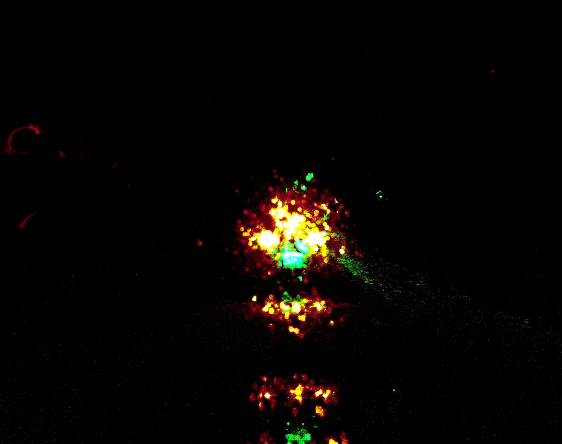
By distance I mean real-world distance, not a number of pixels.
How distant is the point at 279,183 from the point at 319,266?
46953 mm

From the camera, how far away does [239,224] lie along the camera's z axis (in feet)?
170

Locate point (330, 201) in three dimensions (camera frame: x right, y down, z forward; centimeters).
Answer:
(594, -245, 2743)

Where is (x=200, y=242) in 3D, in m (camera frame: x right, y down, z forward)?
(-6.06, 1.50, 15.13)

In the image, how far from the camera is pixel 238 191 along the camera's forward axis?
70970 millimetres

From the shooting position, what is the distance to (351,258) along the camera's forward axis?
7510 millimetres

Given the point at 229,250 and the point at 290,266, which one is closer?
the point at 290,266

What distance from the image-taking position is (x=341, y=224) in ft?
53.7

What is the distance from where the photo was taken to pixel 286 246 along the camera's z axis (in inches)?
229

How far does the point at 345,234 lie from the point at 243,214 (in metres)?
41.3

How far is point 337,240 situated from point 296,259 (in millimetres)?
8514

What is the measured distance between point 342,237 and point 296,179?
40.2 meters

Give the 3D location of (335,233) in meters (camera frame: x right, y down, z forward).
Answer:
(3.95, 1.00, 16.34)

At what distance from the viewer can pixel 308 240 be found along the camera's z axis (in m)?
5.88

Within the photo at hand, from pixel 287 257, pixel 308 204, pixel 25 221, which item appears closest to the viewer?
pixel 287 257

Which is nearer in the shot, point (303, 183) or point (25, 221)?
point (25, 221)

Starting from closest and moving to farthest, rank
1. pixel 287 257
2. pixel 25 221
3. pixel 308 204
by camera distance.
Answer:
pixel 287 257
pixel 25 221
pixel 308 204

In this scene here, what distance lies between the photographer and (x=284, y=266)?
5.73 meters

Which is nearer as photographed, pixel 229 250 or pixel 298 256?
pixel 298 256

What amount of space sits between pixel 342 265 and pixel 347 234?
6.66m

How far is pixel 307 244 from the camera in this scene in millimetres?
5825

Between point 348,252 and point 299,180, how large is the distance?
146 ft

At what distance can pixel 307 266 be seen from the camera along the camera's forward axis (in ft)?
19.0
